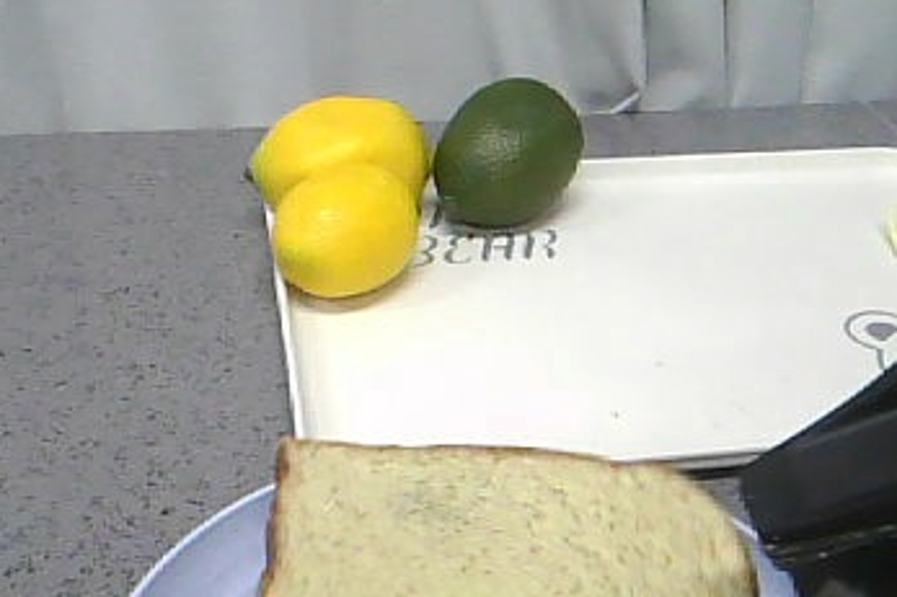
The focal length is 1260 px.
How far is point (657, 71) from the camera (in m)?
0.77
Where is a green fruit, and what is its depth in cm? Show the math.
Location: (513, 146)
Edge pixels: (509, 78), (509, 226)
Span in pixels = 226 - 78 = 148 px
Physical span: about 7.1 cm
Distance = focal length * physical span / span in pixels = 1260 * 7.1 / 148 = 60.4 cm
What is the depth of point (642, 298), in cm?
59.3
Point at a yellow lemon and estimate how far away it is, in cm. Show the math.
Location: (345, 228)
Edge pixels: (275, 244), (417, 216)
Span in pixels = sqrt((417 - 275)^2 + (244 - 216)^2) = 145 px
Physical span: about 6.5 cm
Distance = focal length * physical span / span in pixels = 1260 * 6.5 / 145 = 56.5 cm
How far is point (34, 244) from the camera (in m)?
0.61
